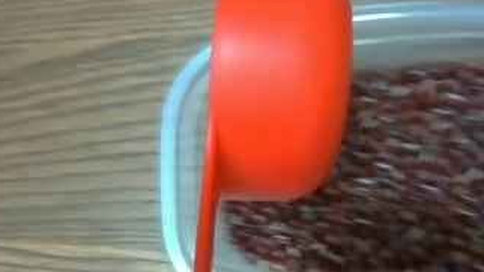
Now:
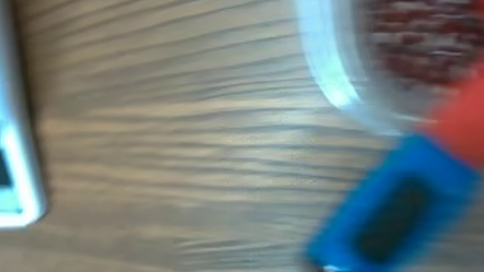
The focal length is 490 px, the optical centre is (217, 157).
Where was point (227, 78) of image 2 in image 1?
[116, 229]
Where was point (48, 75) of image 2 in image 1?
out of view
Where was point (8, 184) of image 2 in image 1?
out of view
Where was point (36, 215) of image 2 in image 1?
out of view
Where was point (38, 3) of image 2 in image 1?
out of view
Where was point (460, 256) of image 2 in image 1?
out of view
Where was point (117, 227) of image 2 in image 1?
out of view
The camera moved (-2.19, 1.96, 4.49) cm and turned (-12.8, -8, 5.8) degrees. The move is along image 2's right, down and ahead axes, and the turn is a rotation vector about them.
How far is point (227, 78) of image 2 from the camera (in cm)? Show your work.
Match in image 1: (116, 229)
Lens distortion: small
Without the rotation = (116, 229) rotated by (12.8, 8, -5.8) degrees = (189, 125)
Disparity in y = 125 - 78 = 47 px
Pixels from centre = 125 - 157 = -32 px
Depth = (focal length * move down - pixels from centre * move ahead) / disparity = (490 * 1.96 - (-32) * 4.49) / 47 = (960.4 - (-143.68)) / 47 = 1104.08 / 47 = 23.5 cm
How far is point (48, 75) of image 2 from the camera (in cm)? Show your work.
Match in image 1: out of view, so can't triangulate
Depth: about 28.1 cm
